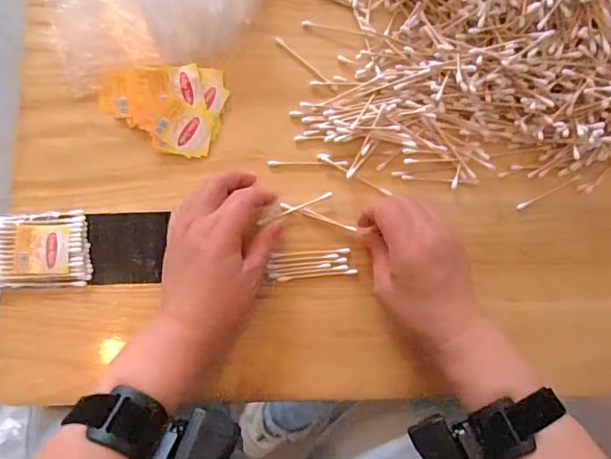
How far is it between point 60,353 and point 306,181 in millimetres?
249

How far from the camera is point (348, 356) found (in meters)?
0.400

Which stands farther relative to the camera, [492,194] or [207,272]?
[492,194]

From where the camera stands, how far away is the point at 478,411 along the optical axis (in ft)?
1.118

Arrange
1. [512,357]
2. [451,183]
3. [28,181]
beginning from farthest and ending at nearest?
[451,183] > [28,181] > [512,357]

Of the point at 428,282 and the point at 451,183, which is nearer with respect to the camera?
the point at 428,282

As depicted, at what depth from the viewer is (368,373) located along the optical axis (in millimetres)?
394

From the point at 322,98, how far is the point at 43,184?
0.251 metres

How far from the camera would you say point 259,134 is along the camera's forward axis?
0.442m

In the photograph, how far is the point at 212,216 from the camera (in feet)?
1.196

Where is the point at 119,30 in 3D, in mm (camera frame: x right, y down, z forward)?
(-157, -168, 410)

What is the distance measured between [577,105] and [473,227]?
0.141 m

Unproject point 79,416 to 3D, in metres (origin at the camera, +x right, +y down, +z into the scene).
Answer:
(-0.141, 0.117, 0.304)

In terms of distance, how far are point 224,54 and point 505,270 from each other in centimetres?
32.0

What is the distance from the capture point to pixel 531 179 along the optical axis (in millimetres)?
449

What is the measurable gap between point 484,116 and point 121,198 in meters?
0.330

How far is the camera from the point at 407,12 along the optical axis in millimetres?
457

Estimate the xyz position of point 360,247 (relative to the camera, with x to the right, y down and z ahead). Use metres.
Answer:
(0.049, 0.016, 0.428)

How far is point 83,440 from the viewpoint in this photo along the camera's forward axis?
286 millimetres

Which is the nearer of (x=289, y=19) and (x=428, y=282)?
(x=428, y=282)

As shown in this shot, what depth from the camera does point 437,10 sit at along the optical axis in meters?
0.447

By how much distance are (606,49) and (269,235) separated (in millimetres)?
320

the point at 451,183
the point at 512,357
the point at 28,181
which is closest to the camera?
the point at 512,357
